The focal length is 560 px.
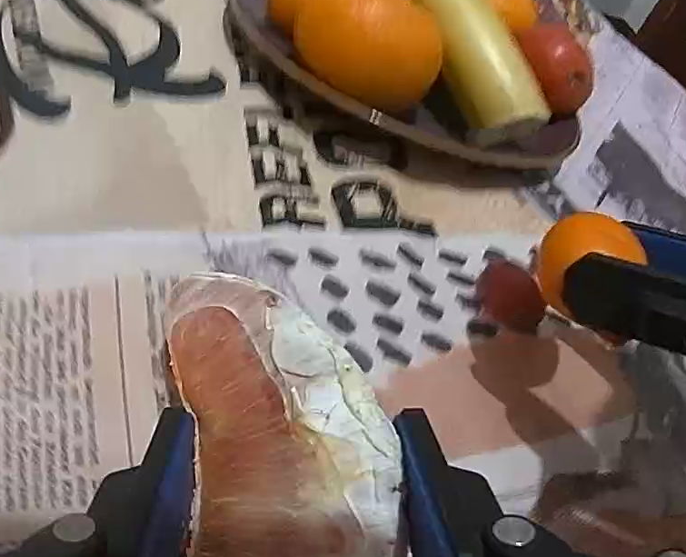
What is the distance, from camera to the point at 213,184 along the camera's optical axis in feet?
0.625

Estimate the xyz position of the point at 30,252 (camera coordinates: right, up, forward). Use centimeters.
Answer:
(-9.8, 0.8, 15.6)

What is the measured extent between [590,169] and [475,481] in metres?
0.243

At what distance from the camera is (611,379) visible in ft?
0.647

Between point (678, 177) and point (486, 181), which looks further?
point (678, 177)

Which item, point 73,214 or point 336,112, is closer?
point 73,214

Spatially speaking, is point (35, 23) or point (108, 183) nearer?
point (108, 183)

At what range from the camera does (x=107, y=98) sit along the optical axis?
196 mm

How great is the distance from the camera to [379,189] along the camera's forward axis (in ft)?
0.708

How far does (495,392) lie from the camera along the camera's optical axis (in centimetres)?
17.8

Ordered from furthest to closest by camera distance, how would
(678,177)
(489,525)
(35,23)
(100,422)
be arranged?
(678,177)
(35,23)
(100,422)
(489,525)

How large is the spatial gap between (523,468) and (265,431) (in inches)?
3.75

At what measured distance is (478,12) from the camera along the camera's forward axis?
22.5cm

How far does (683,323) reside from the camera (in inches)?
4.32

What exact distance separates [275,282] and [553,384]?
0.340 ft

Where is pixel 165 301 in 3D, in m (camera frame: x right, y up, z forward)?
(-0.053, -0.007, 0.161)

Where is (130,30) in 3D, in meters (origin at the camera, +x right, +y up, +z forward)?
(-0.095, 0.114, 0.224)

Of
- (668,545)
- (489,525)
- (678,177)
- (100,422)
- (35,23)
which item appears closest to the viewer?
(489,525)

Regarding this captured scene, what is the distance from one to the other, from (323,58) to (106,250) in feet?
0.348

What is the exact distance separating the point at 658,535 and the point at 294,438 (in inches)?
5.79

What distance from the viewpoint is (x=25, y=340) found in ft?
0.458

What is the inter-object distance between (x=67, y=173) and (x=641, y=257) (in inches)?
7.29

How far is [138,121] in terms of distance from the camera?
0.195 metres
